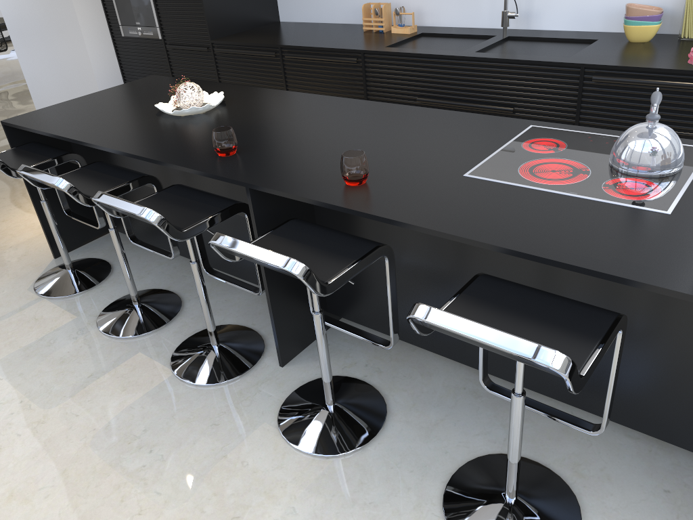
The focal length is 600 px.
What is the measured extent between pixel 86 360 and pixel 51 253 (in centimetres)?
126

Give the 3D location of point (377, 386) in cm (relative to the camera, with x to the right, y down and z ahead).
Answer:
(13, 51, 242)

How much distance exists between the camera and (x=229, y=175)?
87.5 inches

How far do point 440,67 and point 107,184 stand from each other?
2.12 m

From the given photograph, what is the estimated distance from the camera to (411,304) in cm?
238

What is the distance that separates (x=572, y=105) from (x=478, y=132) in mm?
1195

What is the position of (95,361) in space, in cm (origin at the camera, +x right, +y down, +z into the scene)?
(-114, 46, 273)

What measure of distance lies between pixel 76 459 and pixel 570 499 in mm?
1742

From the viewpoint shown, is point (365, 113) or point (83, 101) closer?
point (365, 113)

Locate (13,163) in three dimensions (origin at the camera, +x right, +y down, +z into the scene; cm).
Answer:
(-163, -47, 294)

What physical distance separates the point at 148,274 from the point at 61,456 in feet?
4.27

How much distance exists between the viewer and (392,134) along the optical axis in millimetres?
2454

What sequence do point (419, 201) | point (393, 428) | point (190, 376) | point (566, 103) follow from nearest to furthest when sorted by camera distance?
point (419, 201) < point (393, 428) < point (190, 376) < point (566, 103)

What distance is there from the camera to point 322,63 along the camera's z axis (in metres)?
4.23

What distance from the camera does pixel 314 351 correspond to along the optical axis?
104 inches

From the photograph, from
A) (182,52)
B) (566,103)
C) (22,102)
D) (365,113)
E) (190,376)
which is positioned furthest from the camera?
(22,102)

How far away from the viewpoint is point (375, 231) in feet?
7.59

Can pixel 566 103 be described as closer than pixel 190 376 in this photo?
No

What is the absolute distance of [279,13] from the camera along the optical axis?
5298mm

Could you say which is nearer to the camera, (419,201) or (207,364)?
(419,201)

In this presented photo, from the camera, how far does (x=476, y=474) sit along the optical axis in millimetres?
1966

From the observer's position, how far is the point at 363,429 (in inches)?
86.2

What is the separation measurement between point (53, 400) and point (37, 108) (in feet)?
17.1
